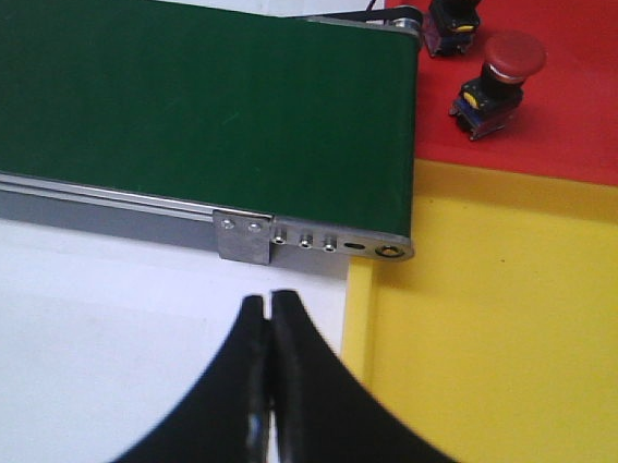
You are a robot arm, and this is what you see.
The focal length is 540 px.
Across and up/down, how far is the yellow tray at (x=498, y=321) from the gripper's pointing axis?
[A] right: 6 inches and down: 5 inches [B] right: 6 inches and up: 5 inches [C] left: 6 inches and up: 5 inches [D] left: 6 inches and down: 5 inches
A
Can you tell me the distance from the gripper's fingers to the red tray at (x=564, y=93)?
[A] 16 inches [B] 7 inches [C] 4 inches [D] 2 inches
A
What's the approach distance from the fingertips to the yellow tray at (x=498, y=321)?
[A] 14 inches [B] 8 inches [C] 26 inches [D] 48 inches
B
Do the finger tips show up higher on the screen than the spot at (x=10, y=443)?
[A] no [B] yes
B
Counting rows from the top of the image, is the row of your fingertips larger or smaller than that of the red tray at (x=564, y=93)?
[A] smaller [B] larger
B
